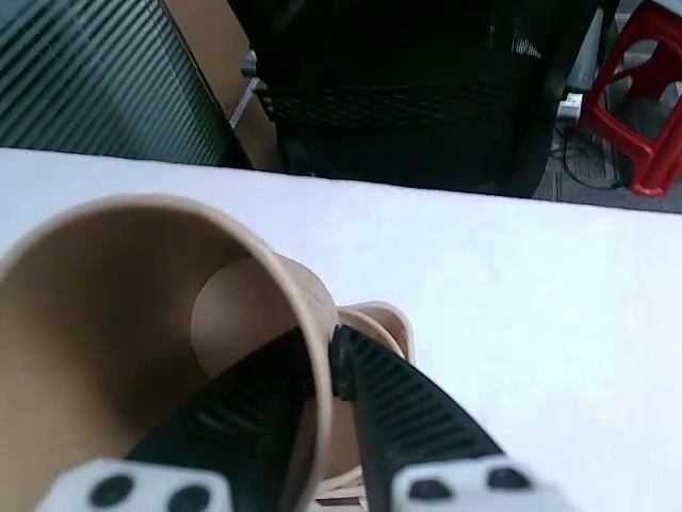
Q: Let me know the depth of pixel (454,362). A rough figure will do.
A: ~35 cm
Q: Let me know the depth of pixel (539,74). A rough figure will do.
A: ~59 cm
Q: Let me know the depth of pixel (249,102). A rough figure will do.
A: ~117 cm
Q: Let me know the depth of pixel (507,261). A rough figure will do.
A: ~39 cm
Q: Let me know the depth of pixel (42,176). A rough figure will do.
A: ~51 cm
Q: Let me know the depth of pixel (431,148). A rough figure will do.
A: ~73 cm
